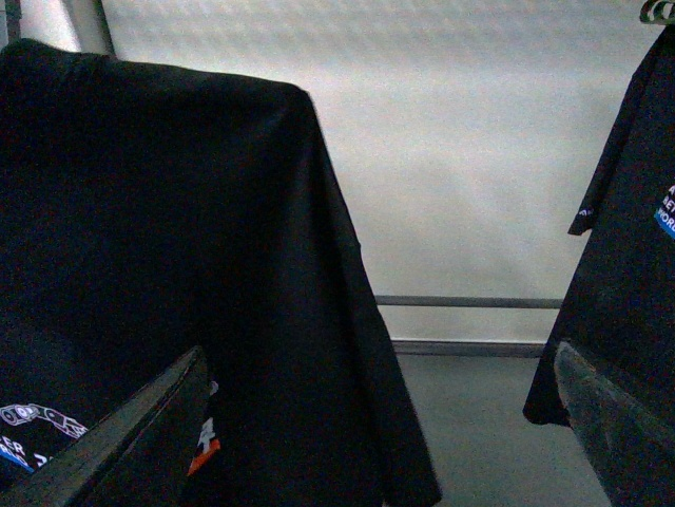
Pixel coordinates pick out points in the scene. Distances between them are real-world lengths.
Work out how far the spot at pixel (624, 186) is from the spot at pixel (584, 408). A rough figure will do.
Roughly 67 cm.

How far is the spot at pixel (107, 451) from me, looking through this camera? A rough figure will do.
It's 7 cm away.

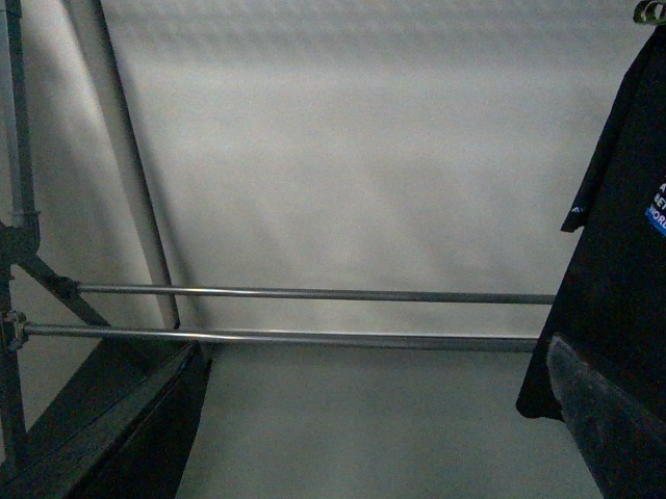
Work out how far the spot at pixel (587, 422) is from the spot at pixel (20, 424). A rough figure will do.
Roughly 128 cm.

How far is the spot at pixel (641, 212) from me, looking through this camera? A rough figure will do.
It's 59 cm away.

